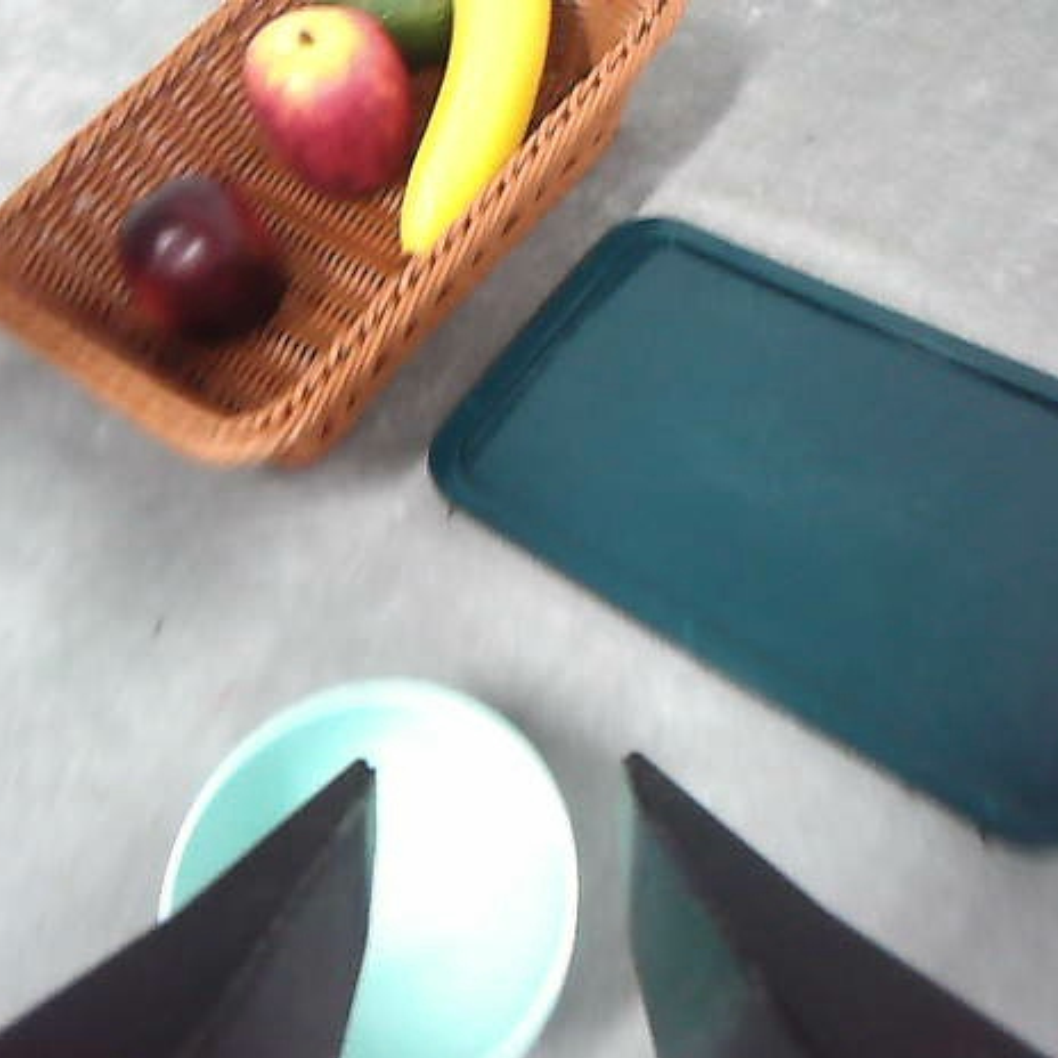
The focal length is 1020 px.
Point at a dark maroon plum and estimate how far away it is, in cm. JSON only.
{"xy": [201, 256], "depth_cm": 40.9}
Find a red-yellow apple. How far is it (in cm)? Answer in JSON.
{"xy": [327, 94], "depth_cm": 42.7}
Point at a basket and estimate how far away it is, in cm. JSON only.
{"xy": [87, 286], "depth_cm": 46.4}
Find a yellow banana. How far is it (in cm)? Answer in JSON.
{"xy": [479, 106], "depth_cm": 42.0}
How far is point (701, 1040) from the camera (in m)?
0.089
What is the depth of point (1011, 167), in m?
0.433
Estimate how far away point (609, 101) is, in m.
0.415
